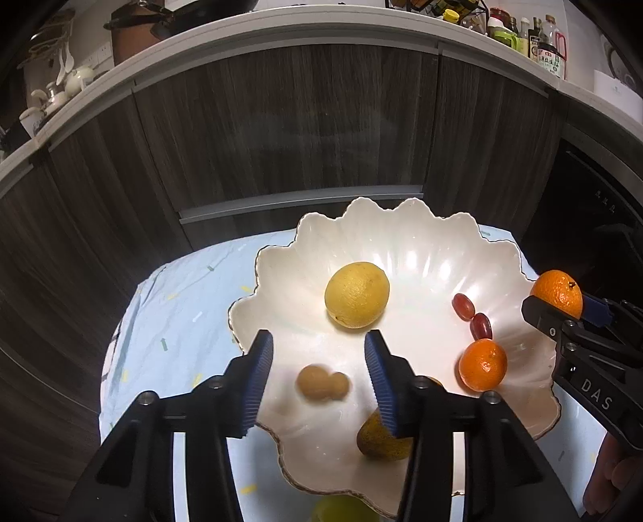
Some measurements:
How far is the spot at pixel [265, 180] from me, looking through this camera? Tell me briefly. Measured from the camera, the spot at pixel [265, 180] is 48.1 centimetres away.
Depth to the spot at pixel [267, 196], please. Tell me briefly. The z-distance from the camera to the spot at pixel [267, 196] is 50.9 centimetres.
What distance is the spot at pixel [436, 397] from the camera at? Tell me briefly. The camera sees the spot at pixel [436, 397] at a depth of 6.7 centimetres.
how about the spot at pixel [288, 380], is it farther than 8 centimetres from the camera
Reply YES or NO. YES
